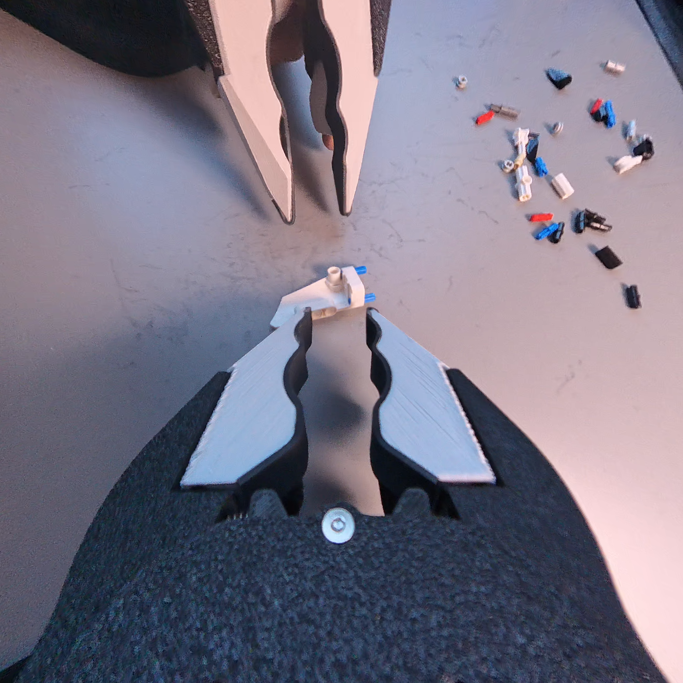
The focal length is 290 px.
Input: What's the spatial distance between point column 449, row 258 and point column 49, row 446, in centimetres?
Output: 24.0cm
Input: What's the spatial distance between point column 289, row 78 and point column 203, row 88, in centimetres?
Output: 6.1cm
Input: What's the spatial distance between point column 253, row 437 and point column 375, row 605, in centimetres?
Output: 4.3cm
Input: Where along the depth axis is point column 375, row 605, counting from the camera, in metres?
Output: 0.043m
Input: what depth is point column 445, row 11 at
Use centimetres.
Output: 25.1cm
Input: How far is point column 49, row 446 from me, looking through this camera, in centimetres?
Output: 13.7cm
